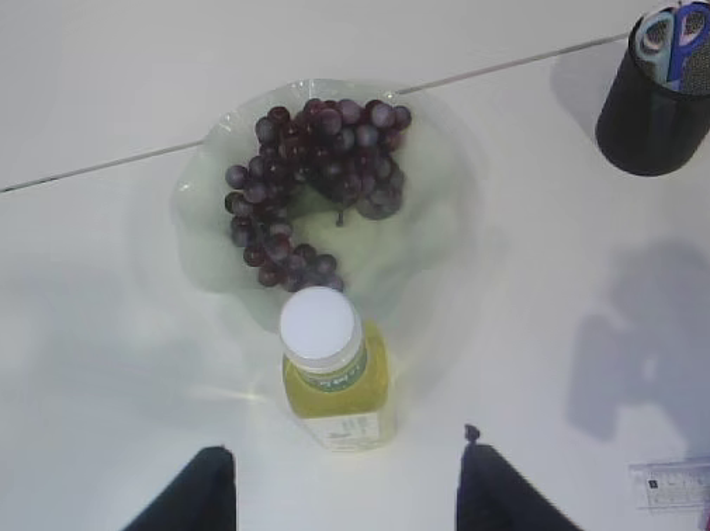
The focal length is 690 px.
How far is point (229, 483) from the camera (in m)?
0.113
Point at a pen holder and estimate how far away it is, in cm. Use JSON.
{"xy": [651, 125], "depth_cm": 51.3}
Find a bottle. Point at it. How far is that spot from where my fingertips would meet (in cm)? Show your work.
Where the fingertips would meet: pixel (346, 496), depth ≈ 12.0 cm
Bottle: pixel (336, 358), depth ≈ 33.6 cm
Forward = object depth − fingertip depth = 33.6 − 12.0 = 21.6 cm
Right of the fingertips ≈ -0.1 cm
Down from the fingertips ≈ -1.0 cm
Distance = √(forward² + right² + down²) = √(21.6² + (-0.1)² + (-1.0)²) = 21.6 cm
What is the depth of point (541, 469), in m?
0.499
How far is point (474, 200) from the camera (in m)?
0.580
